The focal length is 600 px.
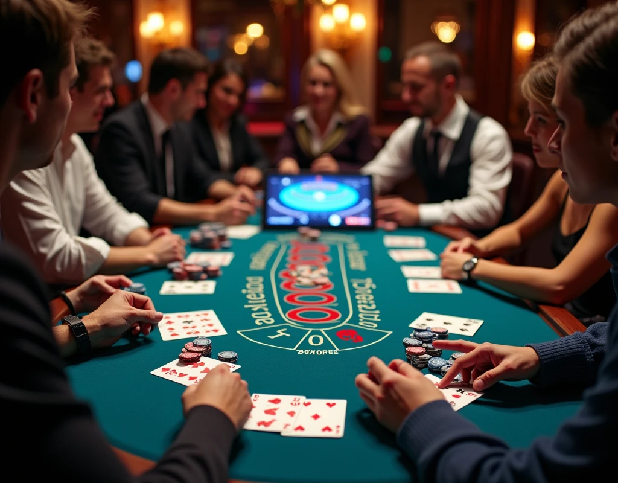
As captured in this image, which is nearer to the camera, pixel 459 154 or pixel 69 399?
pixel 69 399

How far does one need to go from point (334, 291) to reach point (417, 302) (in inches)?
11.7

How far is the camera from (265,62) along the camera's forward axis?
27.1 feet

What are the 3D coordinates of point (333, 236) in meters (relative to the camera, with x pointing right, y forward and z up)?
(0.12, 3.04, 0.03)

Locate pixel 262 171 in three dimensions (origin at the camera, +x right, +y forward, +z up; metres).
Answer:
(-0.36, 4.62, 0.54)

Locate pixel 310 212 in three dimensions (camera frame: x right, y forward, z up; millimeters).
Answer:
(8, 3188, 151)

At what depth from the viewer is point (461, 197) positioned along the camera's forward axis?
3.72 metres

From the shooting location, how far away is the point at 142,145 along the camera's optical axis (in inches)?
134

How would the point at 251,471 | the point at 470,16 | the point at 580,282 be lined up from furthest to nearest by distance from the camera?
the point at 470,16 → the point at 580,282 → the point at 251,471

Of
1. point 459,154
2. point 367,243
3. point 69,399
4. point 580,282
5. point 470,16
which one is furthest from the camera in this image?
point 470,16

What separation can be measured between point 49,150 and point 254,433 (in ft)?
2.24

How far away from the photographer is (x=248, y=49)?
8.30 m

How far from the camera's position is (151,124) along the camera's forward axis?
3.53 m

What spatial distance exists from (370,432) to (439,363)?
1.09 feet

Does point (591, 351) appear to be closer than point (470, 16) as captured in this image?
Yes

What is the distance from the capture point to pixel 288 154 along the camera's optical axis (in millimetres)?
4887

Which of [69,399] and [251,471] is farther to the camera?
[251,471]

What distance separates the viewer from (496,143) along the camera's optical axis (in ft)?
11.4

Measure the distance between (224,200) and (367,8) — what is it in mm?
5100

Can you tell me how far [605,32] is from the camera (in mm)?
1048

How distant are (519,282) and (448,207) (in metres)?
1.22

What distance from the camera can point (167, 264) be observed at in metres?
2.46

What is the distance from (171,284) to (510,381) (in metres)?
1.26
